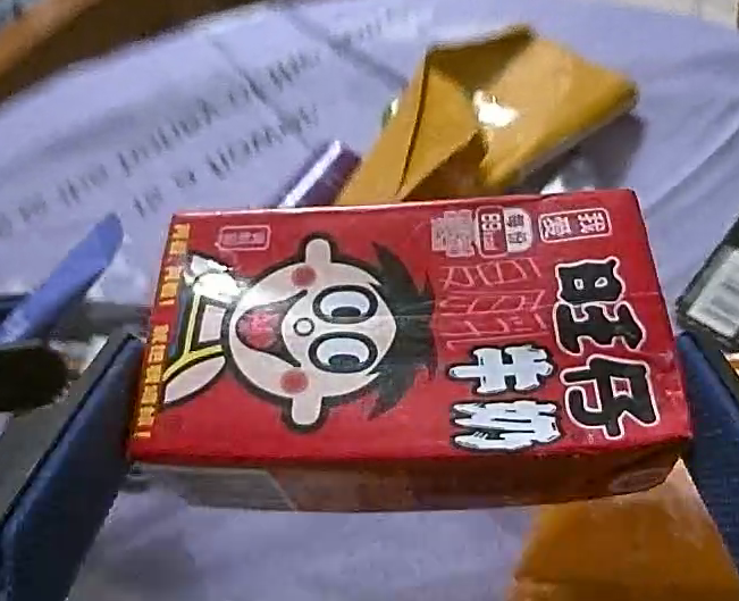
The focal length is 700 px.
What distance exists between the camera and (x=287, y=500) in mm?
116

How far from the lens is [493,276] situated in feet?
0.377

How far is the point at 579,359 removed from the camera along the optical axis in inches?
4.20

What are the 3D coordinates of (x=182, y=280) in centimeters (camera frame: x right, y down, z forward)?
(-3.2, -0.3, 12.0)

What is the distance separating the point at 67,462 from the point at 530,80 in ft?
0.688

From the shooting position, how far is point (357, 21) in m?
0.303

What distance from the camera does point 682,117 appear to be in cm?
23.7

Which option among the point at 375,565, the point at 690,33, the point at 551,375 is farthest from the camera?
the point at 690,33

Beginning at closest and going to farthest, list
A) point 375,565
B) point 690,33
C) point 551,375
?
point 551,375, point 375,565, point 690,33

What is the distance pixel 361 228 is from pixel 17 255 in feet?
0.656

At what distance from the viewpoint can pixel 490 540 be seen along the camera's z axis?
0.167 meters

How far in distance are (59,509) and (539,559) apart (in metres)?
0.103

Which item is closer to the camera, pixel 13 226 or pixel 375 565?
pixel 375 565

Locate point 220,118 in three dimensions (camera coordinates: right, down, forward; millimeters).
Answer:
(-63, -74, 284)

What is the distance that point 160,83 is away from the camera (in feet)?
1.012

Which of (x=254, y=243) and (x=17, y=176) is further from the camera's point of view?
(x=17, y=176)

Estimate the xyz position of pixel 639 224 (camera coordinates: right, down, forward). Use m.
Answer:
(0.047, -0.012, 0.117)

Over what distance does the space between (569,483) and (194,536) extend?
11.3cm

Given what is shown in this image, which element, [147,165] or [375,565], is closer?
[375,565]

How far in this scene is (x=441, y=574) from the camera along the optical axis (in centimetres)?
16.4

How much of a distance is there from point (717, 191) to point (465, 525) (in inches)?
5.44

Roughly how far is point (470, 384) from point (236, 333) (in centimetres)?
3.8

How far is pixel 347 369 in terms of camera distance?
110 millimetres
